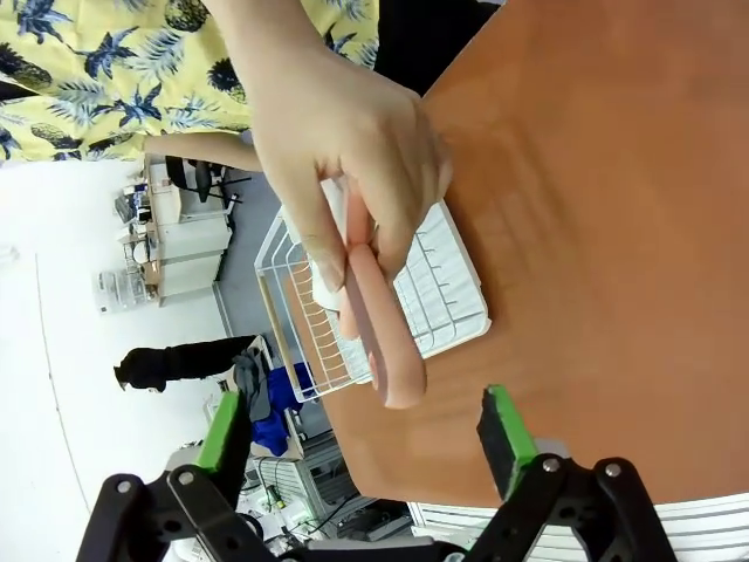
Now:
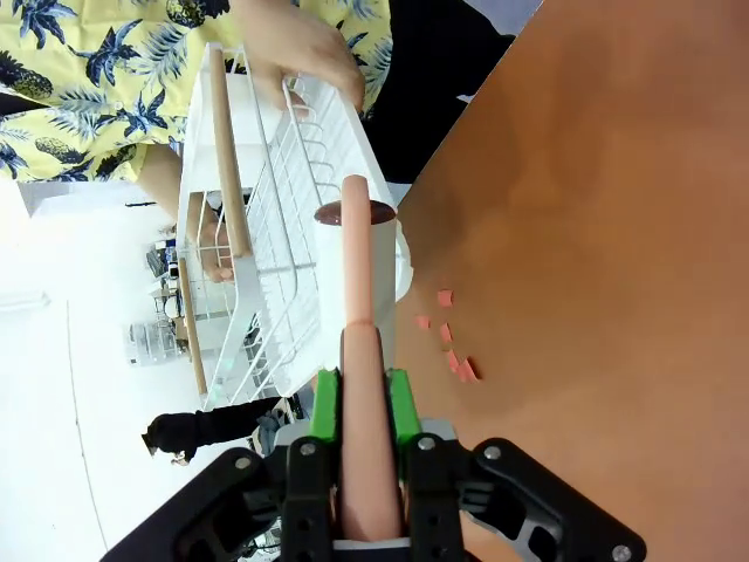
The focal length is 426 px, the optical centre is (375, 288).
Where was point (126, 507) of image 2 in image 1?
[103, 458]
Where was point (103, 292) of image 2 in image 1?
[71, 241]
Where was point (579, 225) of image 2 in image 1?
[561, 162]
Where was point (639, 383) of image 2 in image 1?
[613, 302]
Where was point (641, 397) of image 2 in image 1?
[615, 315]
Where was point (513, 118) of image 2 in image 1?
[502, 65]
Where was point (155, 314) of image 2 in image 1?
[123, 260]
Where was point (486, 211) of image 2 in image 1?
[474, 147]
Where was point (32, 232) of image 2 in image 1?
[0, 185]
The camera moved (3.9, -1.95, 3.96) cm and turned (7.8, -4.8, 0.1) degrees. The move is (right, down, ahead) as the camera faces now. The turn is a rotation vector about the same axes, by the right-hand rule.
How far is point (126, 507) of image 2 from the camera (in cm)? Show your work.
Match in image 1: (103, 458)
Lens distortion: too large to triangulate
Depth ≈ 387.8 cm
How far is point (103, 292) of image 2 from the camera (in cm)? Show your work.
Match in image 1: (71, 241)
Lens distortion: too large to triangulate
Depth ≈ 483.3 cm
